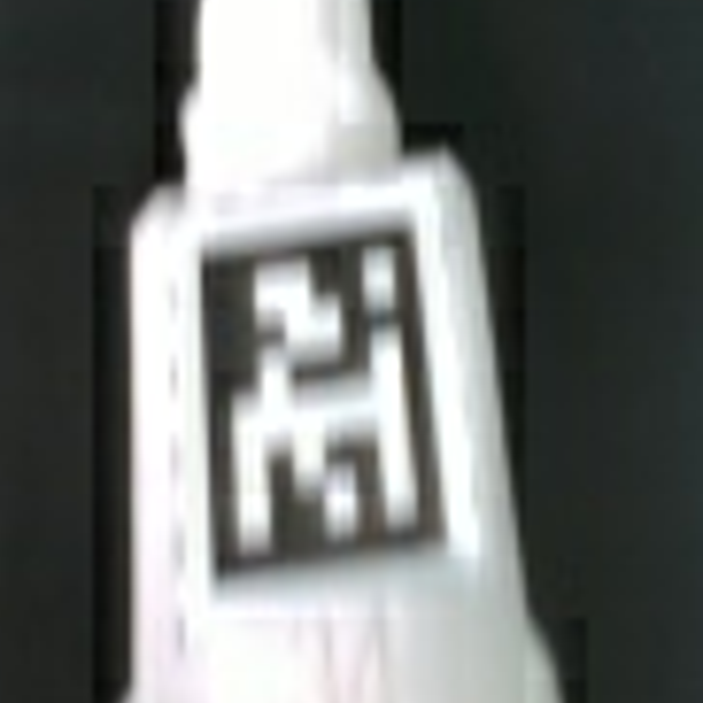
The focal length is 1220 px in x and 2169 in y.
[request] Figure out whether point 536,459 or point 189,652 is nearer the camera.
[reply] Point 189,652
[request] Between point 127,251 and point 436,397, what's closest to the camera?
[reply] Point 436,397
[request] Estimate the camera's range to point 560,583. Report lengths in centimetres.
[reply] ~14.0 centimeters
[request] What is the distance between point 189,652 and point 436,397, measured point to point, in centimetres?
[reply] ~2.5 centimeters
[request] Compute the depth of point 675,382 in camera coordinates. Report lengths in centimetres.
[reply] ~14.7 centimeters
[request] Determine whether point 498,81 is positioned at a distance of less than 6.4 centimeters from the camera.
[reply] No
